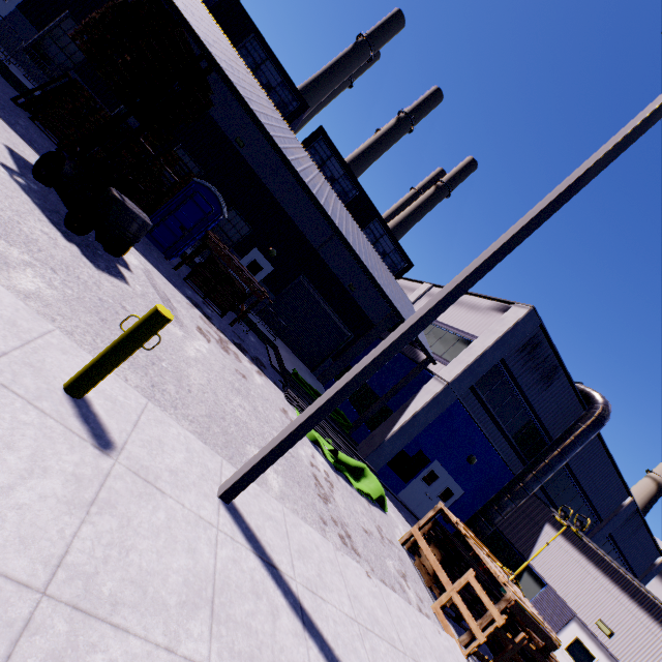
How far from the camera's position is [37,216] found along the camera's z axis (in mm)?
5820

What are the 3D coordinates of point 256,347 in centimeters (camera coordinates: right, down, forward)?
(-315, 67, 1392)

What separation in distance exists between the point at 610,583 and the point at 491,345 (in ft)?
32.8

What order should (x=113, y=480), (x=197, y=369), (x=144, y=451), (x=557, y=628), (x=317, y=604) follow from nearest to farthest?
(x=113, y=480)
(x=144, y=451)
(x=317, y=604)
(x=197, y=369)
(x=557, y=628)

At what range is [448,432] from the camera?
15250mm

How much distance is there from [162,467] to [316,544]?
292cm

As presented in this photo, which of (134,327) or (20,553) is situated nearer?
(20,553)

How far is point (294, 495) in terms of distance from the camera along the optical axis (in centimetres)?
620

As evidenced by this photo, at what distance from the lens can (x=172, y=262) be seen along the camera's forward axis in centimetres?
1240

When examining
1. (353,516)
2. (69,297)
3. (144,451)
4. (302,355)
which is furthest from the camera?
(302,355)

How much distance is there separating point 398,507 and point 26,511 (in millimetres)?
14525

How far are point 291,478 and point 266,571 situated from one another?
299 centimetres

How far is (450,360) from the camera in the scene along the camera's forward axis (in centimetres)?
1577

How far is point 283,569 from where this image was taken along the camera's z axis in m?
4.01

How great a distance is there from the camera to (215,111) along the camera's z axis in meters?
15.8

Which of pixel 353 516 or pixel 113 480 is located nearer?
pixel 113 480

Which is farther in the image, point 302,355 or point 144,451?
point 302,355

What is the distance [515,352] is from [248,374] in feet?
39.6

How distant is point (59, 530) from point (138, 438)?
4.44 ft

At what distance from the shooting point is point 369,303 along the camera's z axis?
807 inches

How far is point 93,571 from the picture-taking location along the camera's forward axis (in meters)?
2.24

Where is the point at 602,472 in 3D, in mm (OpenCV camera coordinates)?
(15676, 8151, 19109)

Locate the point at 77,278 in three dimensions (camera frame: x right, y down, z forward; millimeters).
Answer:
(-4112, -846, 5359)
